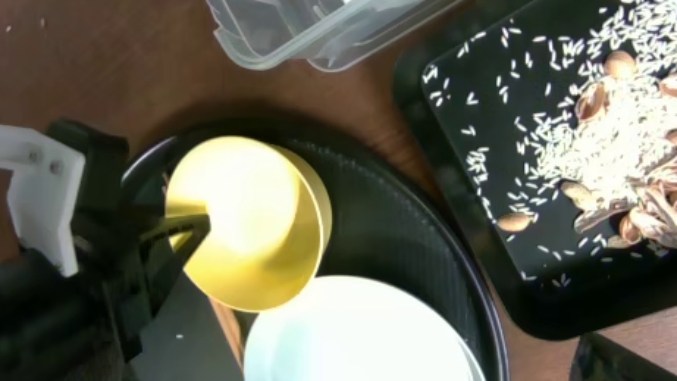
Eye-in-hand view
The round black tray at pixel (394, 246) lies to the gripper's right.
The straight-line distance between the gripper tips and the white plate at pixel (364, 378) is 28.2 centimeters.
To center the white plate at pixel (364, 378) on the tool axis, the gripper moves 1.5 centimeters to the right and 20.9 centimeters down.
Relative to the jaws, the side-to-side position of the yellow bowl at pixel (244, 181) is 7.3 centimeters to the left.
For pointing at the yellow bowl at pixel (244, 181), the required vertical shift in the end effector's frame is down.
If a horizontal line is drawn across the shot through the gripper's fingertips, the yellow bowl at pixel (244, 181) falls above it.
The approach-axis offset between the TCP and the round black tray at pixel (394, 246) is 20.9 centimeters.
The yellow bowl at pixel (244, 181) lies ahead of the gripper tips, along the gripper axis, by 24.4 centimeters.
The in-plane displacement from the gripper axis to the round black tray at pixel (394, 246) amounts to 3.4 centimeters to the right and 10.6 centimeters down.
